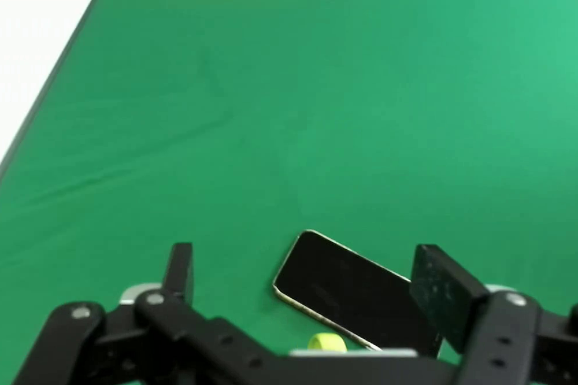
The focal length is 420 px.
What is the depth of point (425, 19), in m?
0.57
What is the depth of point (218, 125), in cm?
47.8
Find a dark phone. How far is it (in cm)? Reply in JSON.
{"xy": [332, 284], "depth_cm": 38.2}
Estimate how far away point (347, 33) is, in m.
0.56
